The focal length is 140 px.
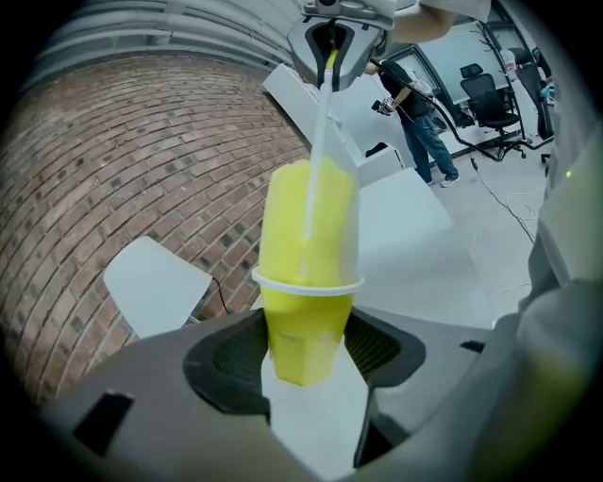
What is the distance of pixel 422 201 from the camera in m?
0.33

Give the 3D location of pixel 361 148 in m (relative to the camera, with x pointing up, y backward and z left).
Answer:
(1.362, -1.786, -0.888)

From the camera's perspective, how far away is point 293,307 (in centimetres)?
6.6

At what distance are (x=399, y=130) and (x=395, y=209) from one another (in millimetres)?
2088

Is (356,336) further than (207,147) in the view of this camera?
No

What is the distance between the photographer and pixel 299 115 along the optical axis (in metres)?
0.98

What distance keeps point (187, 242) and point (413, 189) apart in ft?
2.56

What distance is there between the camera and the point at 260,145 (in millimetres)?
763

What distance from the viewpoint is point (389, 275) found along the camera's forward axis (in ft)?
0.83

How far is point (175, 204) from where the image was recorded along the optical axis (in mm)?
386

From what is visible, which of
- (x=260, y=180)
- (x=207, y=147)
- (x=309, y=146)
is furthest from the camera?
(x=309, y=146)

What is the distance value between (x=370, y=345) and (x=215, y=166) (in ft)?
2.38

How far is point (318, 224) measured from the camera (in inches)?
2.56

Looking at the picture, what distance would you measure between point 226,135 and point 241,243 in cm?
58.7

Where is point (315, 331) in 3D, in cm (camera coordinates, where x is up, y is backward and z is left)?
(-5.0, -7.1, -0.8)

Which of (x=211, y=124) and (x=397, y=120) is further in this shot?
(x=397, y=120)

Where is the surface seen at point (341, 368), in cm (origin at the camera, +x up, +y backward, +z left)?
(-19.9, -17.6, -6.1)

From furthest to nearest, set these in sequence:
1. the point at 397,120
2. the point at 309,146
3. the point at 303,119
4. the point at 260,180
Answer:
the point at 397,120, the point at 309,146, the point at 303,119, the point at 260,180

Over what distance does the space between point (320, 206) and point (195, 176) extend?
61.9cm

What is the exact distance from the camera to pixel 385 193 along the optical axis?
1.645 ft

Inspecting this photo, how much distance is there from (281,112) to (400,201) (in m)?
1.37

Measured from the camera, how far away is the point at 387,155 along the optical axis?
3.139ft
